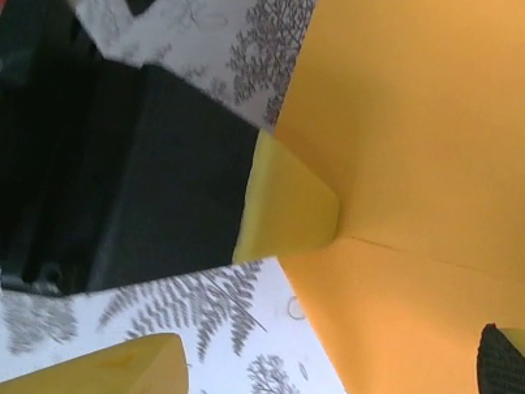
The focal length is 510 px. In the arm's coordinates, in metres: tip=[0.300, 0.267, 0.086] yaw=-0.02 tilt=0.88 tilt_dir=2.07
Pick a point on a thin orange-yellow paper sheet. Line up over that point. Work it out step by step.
Thin orange-yellow paper sheet: at (437, 105)
Spot straight below the gripper: (452, 337)
Error right in the picture ≈ 0.002 m
Error up in the picture ≈ 0.072 m
Picture right, in the arm's axes = (cos(yaw), sin(yaw)) = (cos(-0.02), sin(-0.02)) = (1.000, -0.020)
Picture up, in the arm's axes = (-sin(yaw), cos(yaw)) = (0.020, 1.000)
Move = error right × picture right + error up × picture up = 0.002 × (1.000, -0.020) + 0.072 × (0.020, 1.000) = (0.003, 0.072) m
Target = tip + move = (0.300, 0.267) + (0.003, 0.072) = (0.303, 0.339) m
Distance to move = √(0.003² + 0.072²) = 0.072 m
Lined up already (within 0.02 m)? 0.072 ≥ 0.02, so no
